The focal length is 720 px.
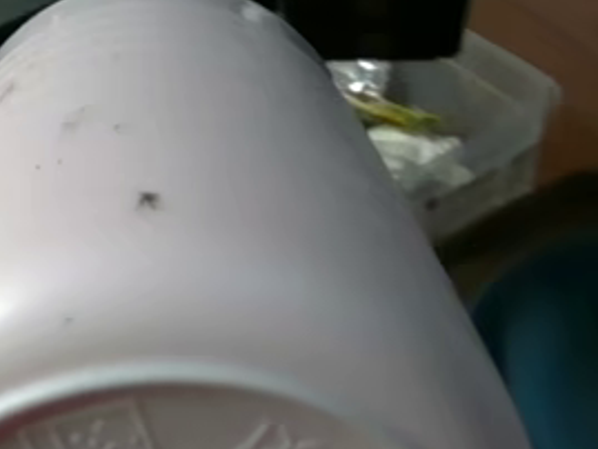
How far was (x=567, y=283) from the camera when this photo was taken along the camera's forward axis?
478 millimetres

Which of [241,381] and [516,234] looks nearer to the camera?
[241,381]

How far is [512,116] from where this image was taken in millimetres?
541

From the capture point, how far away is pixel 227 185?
0.218 ft

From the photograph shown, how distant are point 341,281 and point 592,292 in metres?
0.45

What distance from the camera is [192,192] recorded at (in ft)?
0.21

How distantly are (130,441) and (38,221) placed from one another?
0.02 m

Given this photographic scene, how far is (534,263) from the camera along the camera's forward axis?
1.551ft

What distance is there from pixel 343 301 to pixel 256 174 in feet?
0.05

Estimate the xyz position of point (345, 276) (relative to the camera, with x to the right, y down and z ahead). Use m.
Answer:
(0.004, 0.004, 0.064)

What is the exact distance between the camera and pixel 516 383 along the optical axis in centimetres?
46.3

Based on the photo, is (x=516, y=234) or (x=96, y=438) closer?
(x=96, y=438)

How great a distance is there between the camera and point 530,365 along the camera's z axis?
0.47 metres

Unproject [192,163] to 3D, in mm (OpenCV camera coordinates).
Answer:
(-10, -6, 68)

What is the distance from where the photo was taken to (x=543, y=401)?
457 millimetres

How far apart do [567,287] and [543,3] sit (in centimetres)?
34.9

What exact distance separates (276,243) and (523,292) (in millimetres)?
432

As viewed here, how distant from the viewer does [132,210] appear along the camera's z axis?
61 mm

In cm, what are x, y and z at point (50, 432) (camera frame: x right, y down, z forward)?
(-1.9, 1.6, 5.3)

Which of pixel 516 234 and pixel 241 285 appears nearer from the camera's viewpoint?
pixel 241 285
